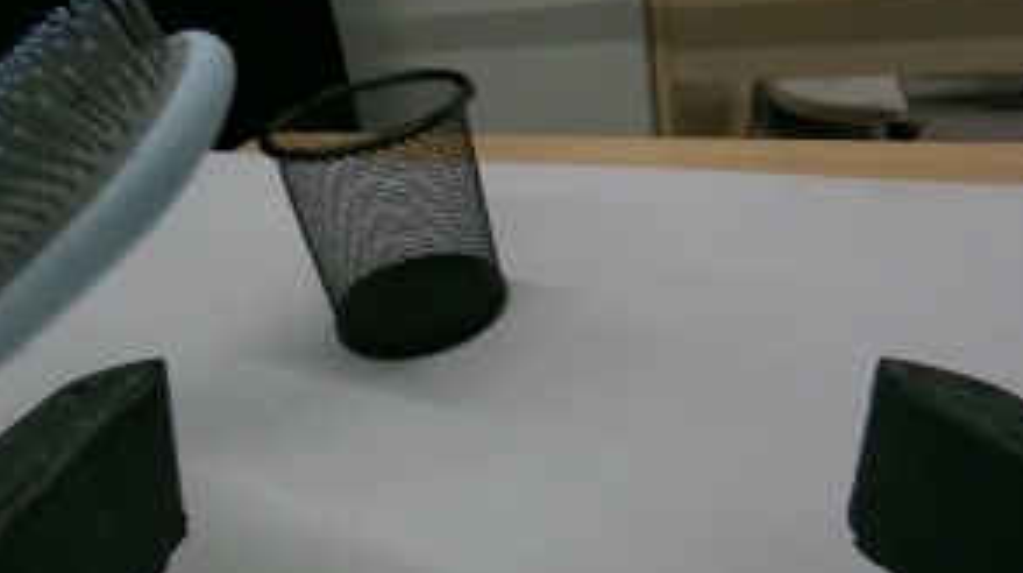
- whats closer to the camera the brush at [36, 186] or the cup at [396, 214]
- The brush
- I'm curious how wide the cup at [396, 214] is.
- Approx. 75 millimetres
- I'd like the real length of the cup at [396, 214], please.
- Approx. 126 millimetres
